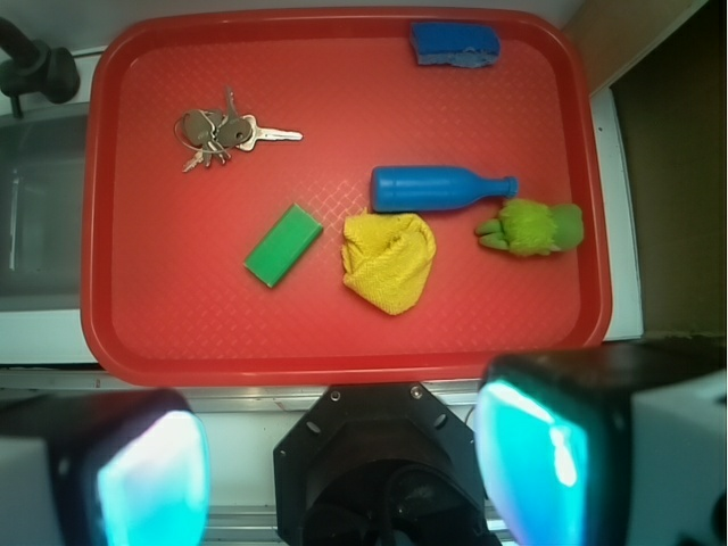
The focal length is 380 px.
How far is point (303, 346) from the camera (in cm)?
29.2
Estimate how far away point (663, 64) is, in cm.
26.2
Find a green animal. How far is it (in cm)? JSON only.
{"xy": [532, 225], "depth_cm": 26.9}
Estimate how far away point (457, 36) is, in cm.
29.2
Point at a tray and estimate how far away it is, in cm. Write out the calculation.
Position in the image: (159, 330)
Edges: (84, 203), (599, 189)
Size in the image = sqrt((599 - 84)**2 + (203 - 189)**2) = 515 px
Physical size ~ 40.9 cm
Depth = focal length * physical size / size in the image = 380 * 40.9 / 515 = 30.2 cm
